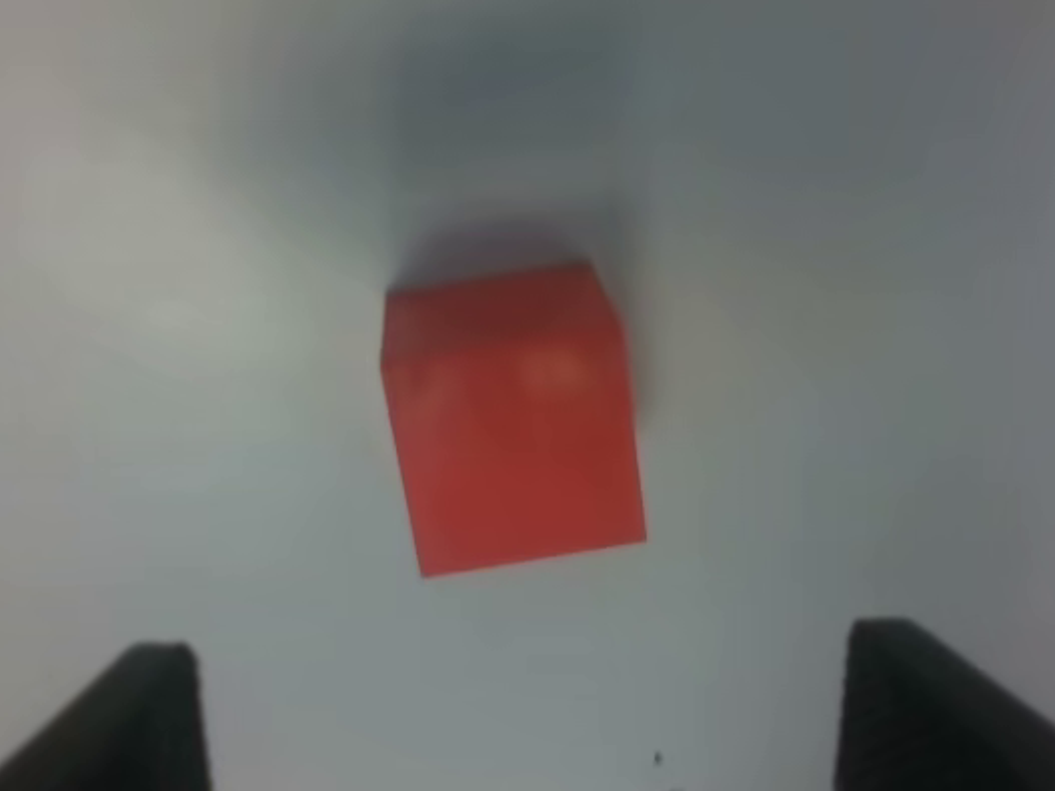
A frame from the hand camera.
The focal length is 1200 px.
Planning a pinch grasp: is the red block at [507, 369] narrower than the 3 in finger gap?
Yes

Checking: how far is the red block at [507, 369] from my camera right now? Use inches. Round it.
I'd estimate 8 in.

